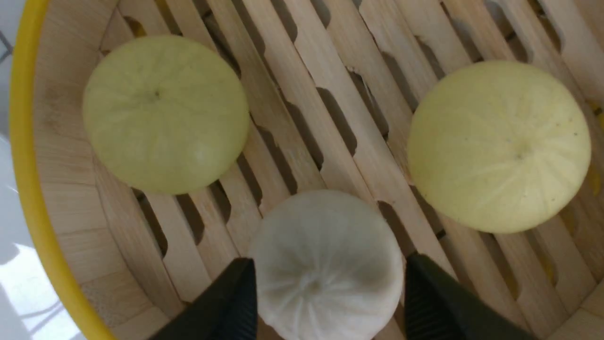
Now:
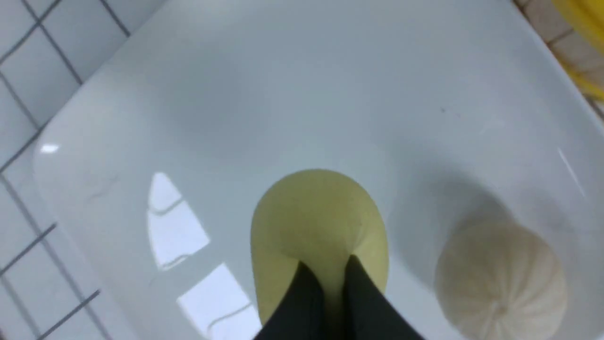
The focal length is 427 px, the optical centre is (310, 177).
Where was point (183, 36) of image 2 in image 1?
out of view
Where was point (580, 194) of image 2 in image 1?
out of view
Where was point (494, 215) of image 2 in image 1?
out of view
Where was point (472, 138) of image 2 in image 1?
out of view
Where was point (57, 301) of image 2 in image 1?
out of view
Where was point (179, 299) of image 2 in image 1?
out of view
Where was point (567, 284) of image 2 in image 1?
out of view
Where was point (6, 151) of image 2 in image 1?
out of view
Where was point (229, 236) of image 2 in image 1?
out of view
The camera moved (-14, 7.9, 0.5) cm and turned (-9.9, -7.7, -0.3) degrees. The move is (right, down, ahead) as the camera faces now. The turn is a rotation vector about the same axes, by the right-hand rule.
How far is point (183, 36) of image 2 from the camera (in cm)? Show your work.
In image 1: out of view, so can't triangulate
Depth ≈ 23.7 cm
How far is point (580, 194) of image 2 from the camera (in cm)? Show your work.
In image 1: out of view, so can't triangulate
Depth ≈ 19.5 cm
